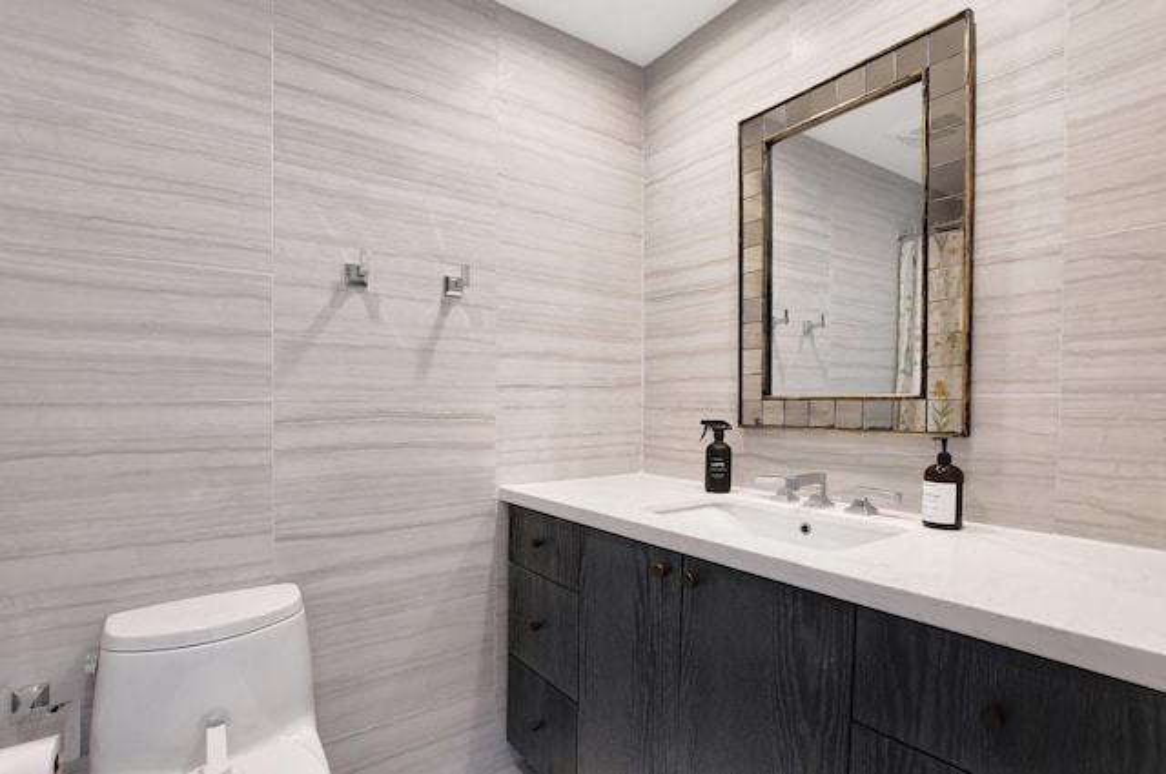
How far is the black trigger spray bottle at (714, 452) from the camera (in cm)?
171.0
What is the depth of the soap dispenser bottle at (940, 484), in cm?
120.8
